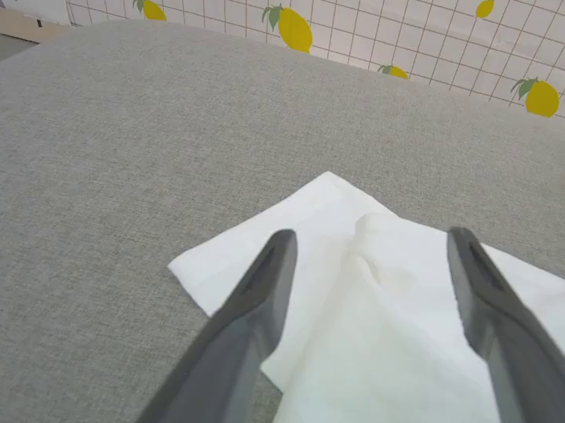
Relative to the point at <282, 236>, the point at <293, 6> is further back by 75.1 cm.
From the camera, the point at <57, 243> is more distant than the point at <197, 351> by 12.8 cm.
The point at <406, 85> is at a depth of 38.8 cm.
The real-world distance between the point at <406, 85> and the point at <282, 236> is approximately 33.8 cm.
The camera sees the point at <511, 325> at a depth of 6.8 cm.
